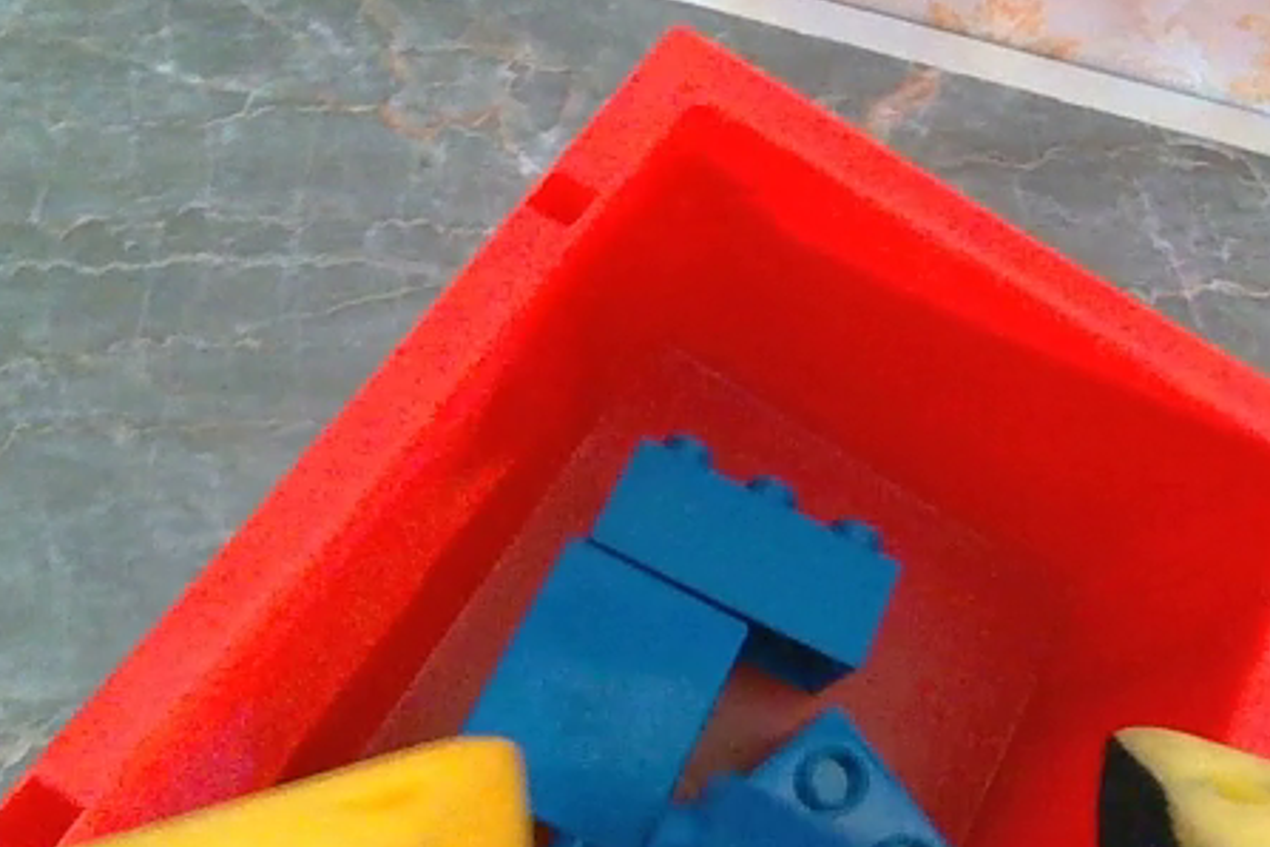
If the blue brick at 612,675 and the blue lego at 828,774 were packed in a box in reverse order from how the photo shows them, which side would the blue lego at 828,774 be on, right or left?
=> left
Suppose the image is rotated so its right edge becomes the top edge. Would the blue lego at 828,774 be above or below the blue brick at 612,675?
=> above
